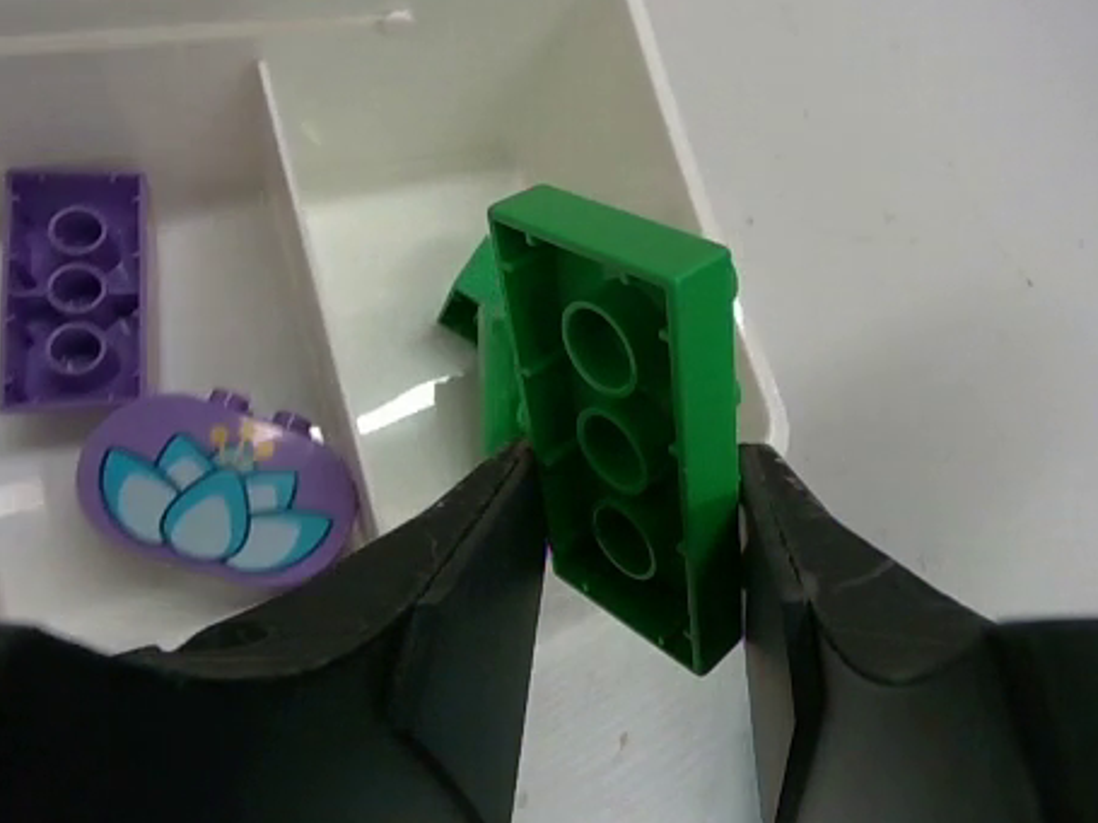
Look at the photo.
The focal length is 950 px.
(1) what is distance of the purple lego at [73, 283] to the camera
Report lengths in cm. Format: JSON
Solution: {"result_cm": 23.9}
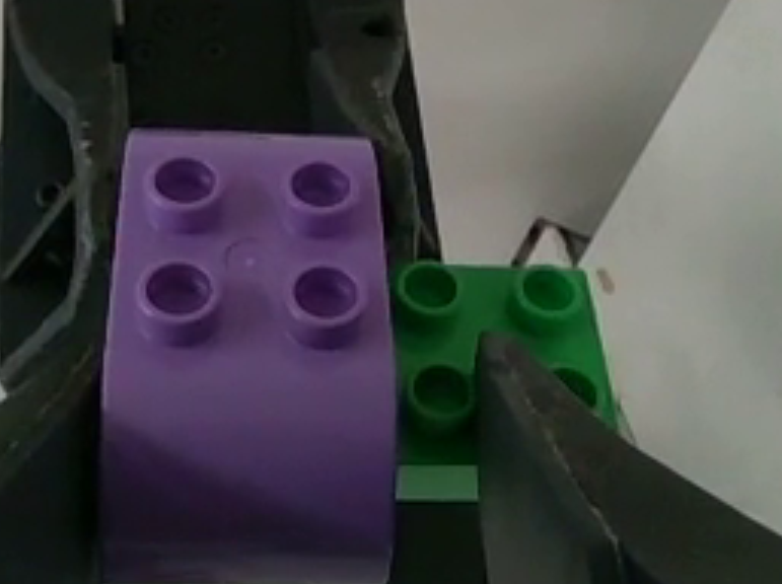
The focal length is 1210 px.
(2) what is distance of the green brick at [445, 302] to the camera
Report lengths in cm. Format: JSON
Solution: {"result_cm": 15.2}
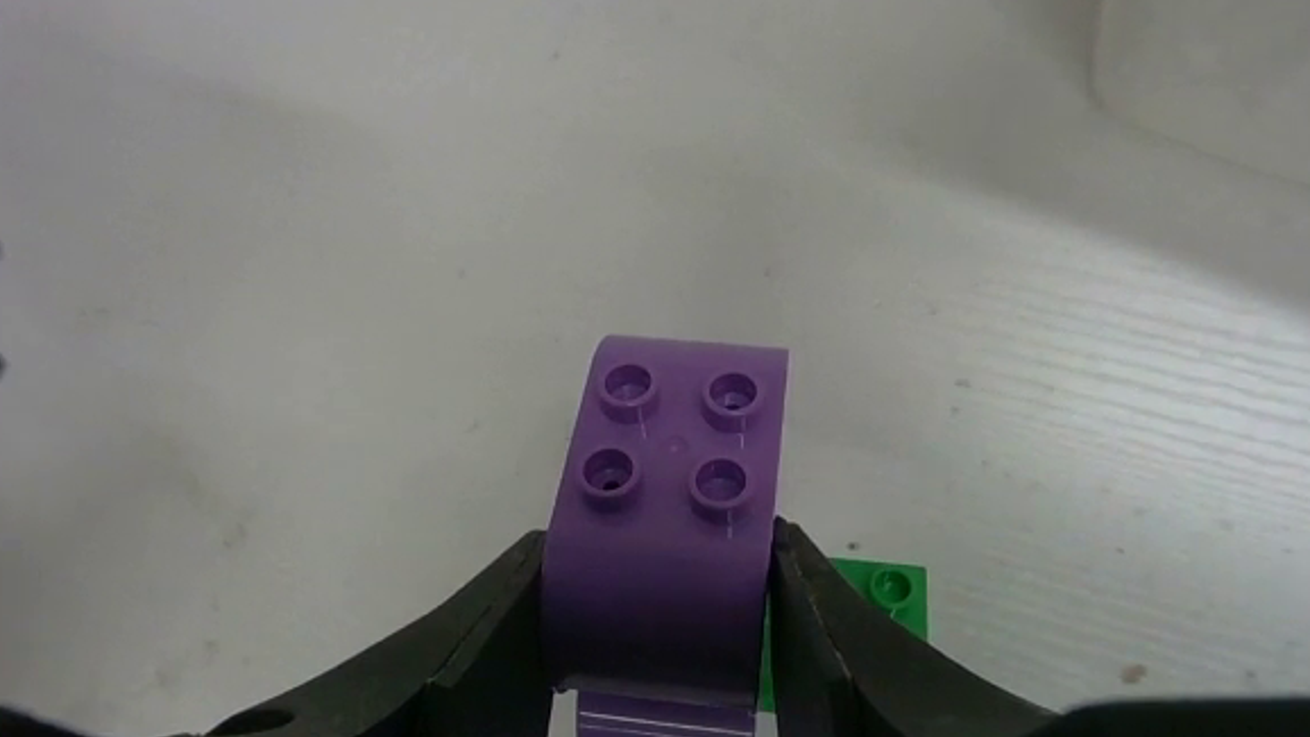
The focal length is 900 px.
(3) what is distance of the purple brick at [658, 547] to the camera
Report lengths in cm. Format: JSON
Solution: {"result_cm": 12.7}
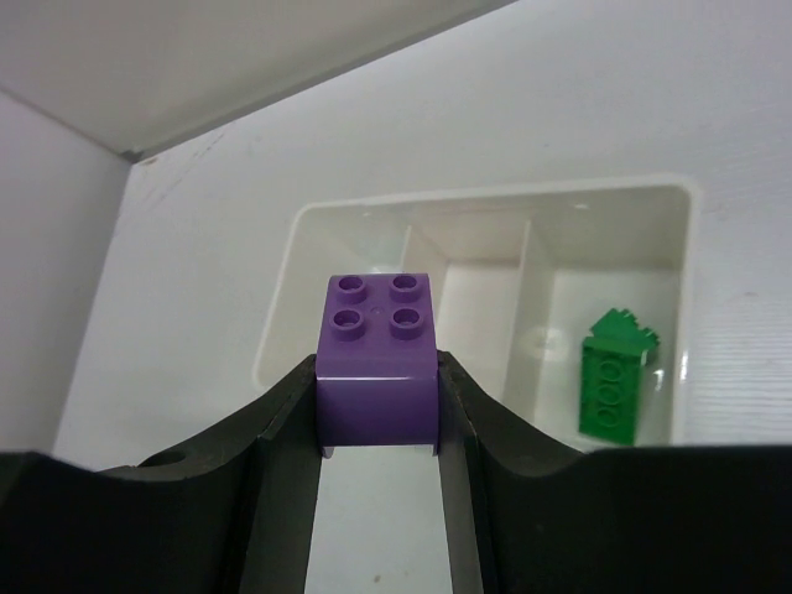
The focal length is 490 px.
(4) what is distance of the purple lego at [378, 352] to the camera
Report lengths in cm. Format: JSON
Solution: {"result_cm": 12.7}
